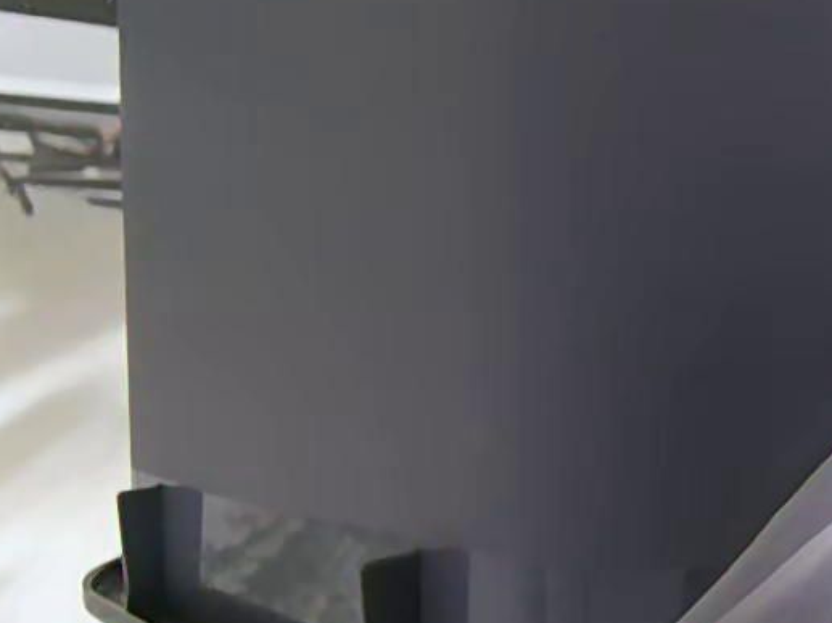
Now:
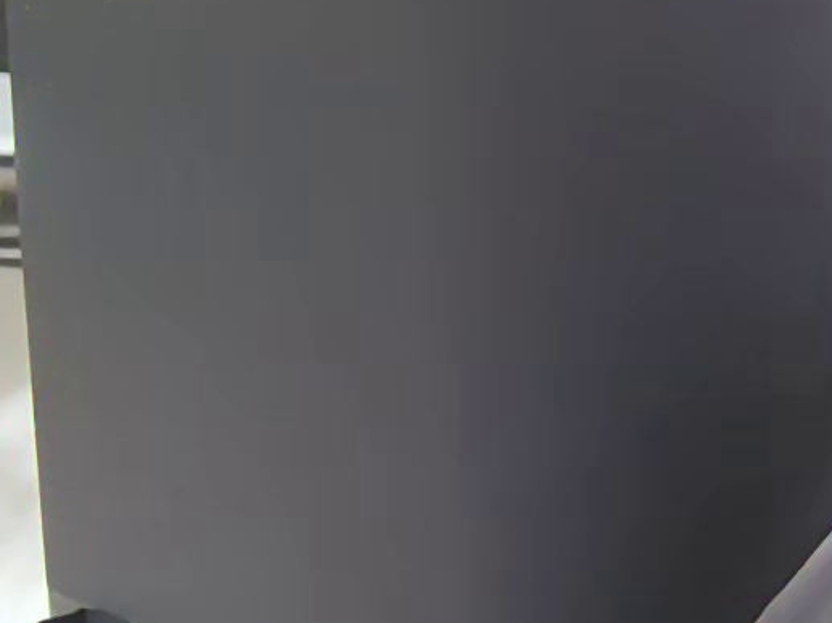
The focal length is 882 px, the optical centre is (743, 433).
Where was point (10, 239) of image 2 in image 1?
[116, 181]
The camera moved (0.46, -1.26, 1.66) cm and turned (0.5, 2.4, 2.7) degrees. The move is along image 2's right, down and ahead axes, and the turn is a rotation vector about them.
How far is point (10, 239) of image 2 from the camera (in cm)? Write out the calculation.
Match in image 1: (116, 181)
Lens distortion: too large to triangulate
Depth by eye ≈ 32.1 cm
